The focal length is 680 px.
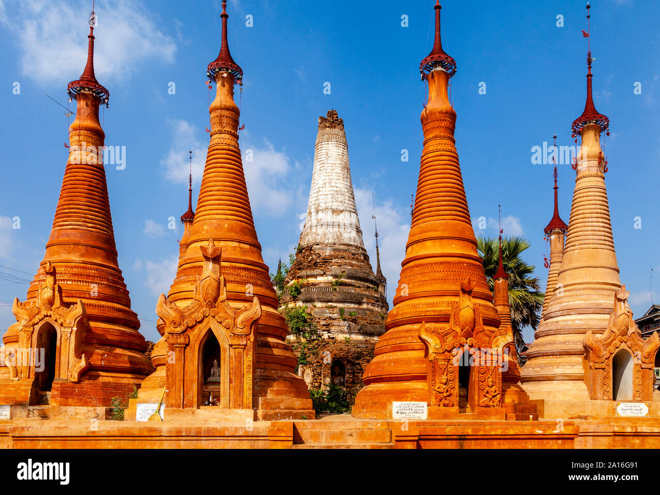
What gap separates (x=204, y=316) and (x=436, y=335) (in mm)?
6091

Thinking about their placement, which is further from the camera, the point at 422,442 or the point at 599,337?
the point at 599,337

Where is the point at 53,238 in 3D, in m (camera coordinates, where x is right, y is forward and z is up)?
(-9.24, 22.56, 0.29)

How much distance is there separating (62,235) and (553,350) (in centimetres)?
1714

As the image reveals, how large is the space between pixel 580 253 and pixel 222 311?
557 inches

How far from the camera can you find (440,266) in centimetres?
2043

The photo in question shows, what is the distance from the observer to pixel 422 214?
21651 millimetres

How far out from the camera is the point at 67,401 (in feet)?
63.6

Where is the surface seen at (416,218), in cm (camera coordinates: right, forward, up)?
(279, 2185, 94)

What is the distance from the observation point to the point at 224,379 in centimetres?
1644

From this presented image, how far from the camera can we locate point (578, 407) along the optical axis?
20260 millimetres

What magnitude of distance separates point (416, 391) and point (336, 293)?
1195 centimetres

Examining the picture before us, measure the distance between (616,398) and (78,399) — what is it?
53.7ft

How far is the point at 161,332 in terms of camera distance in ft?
65.2

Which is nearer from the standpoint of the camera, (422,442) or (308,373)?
(422,442)

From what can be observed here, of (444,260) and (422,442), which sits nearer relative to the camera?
(422,442)

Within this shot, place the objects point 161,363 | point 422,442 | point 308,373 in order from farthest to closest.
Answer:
point 308,373, point 161,363, point 422,442

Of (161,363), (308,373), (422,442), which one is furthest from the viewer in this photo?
(308,373)

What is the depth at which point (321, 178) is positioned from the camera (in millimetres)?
33811

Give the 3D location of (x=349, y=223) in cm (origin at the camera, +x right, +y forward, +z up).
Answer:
(92, 3266, 114)

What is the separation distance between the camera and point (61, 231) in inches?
891

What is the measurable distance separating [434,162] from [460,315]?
5.96m
